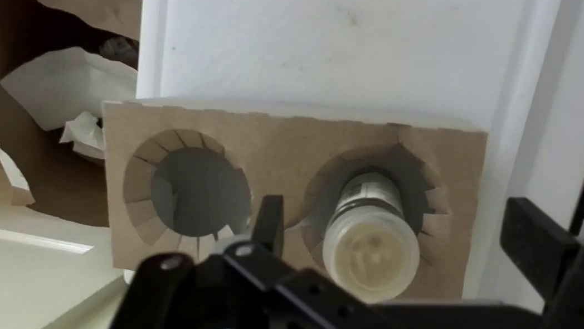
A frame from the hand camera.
Camera-to-white counter near [334, 38] range?
Options: 28 centimetres | 42 centimetres | 13 centimetres | 19 centimetres
28 centimetres
If I'm looking through this camera, how far away is the pale bottle near [370, 238]?
Options: 19 centimetres | 34 centimetres
19 centimetres
What's the distance from my viewpoint to the point at [316, 164]?
Options: 16 centimetres | 23 centimetres
23 centimetres
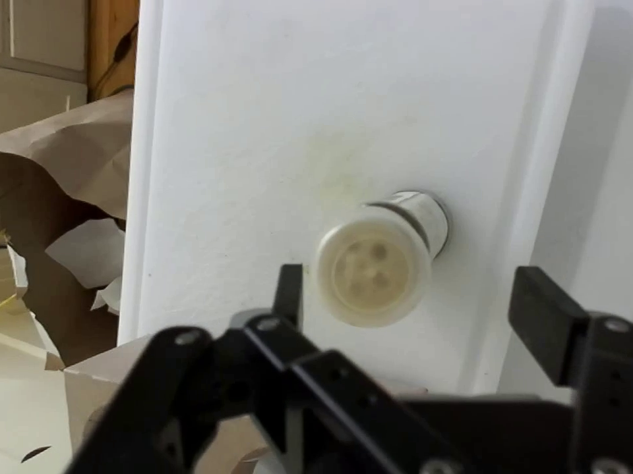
Camera-to-point at [95, 230] range?
Options: 36 centimetres | 111 centimetres | 63 centimetres
63 centimetres
If I'm looking through this camera, how far away is the box near [95, 382]?
Options: 30 centimetres | 56 centimetres
30 centimetres
What's the distance from my viewpoint to the cap near [372, 274]?
Options: 30 centimetres | 18 centimetres
18 centimetres
